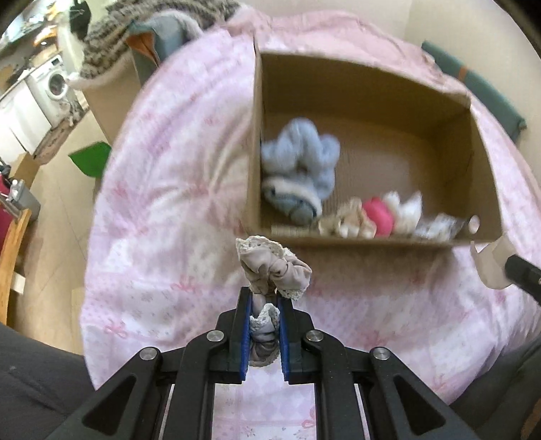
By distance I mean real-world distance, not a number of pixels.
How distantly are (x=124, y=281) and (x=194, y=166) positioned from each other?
170 millimetres

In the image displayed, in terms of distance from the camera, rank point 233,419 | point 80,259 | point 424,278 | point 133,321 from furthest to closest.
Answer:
point 80,259 > point 424,278 > point 133,321 > point 233,419

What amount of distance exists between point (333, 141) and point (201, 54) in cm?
41.5

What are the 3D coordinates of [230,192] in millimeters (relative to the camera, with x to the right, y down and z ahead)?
(-47, -33, 258)

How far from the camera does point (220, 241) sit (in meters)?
0.220

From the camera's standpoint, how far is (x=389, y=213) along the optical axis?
204 mm

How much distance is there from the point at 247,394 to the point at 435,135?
0.417 metres

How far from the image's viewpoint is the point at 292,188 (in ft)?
0.682

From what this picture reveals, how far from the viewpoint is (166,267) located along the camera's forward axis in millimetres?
205

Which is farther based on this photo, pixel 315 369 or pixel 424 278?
pixel 424 278

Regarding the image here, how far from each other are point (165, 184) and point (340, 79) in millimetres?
251

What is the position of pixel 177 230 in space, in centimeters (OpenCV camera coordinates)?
(-10.0, 1.0, 22.3)

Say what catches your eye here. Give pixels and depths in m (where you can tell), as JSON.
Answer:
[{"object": "cardboard box", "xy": [370, 243], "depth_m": 0.149}, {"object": "lace-trimmed scrunchie", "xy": [272, 269]}]

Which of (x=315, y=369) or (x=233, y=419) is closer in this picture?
(x=315, y=369)

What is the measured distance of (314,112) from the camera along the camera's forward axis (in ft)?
0.881

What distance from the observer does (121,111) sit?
604mm

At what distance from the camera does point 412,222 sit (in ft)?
0.652

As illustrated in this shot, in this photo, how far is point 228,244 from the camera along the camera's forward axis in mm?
220
